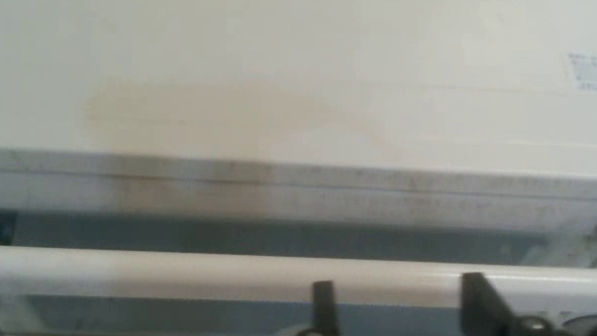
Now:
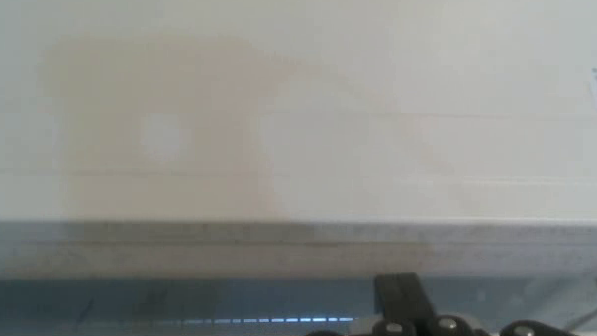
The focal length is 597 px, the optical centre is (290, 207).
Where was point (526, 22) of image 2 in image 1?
[512, 15]
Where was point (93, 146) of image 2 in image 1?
[143, 100]
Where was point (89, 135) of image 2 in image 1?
[140, 92]
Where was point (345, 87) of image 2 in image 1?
[352, 62]
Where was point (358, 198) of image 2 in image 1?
[359, 149]
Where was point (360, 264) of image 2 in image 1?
[361, 210]
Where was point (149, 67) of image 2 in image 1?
[189, 42]
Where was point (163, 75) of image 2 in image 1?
[201, 49]
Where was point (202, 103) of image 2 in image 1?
[232, 71]
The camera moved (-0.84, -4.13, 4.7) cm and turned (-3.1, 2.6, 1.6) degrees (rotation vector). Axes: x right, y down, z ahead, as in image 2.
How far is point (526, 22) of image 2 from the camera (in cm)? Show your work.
In image 1: (512, 15)
Lens distortion: small
With the camera's turn undone = (512, 15) rotated by (3.1, -2.6, -1.6) degrees = (480, -24)
Shift in x = 480 - 526 = -46 px
Pixels from centre = 480 - 290 = 190 px
Depth = (focal length * move right - pixels from centre * move ahead) / shift = (597 * (-0.84) - 190 * 4.7) / (-46) = (-501.48 - 893) / (-46) = -1394.48 / (-46) = 30.3 cm
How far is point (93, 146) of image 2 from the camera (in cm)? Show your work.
In image 1: (143, 100)
Lens distortion: small
With the camera's turn undone = (143, 100) rotated by (3.1, -2.6, -1.6) degrees = (109, 69)
Shift in y = 69 - 146 = -77 px
Pixels from centre = 69 - 207 = -138 px
Depth = (focal length * move down - pixels from centre * move ahead) / shift = (597 * (-4.13) - (-138) * 4.7) / (-77) = (-2465.61 - (-648.6)) / (-77) = -1817.01 / (-77) = 23.6 cm
